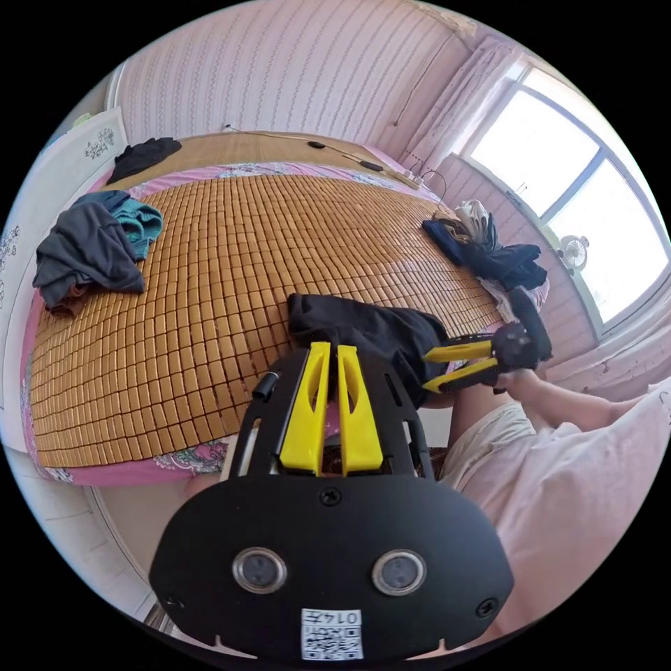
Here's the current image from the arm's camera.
- What is the depth separation between the spot at (x=372, y=295) and the spot at (x=495, y=213), the farther of the two? Give it in centimetres.
- about 79.3 centimetres
- Need to know the nearer one: the spot at (x=421, y=224) or the spot at (x=182, y=421).
- the spot at (x=182, y=421)
- In terms of depth, which comes first from the camera: the spot at (x=206, y=407) or the spot at (x=428, y=305)?
- the spot at (x=206, y=407)
- depth from camera for the spot at (x=268, y=324)
Give it in centimetres.
- about 42.3 centimetres
- Can you measure the spot at (x=428, y=305) to the spot at (x=495, y=213)? Give it in centimetres.
- about 189.7 centimetres
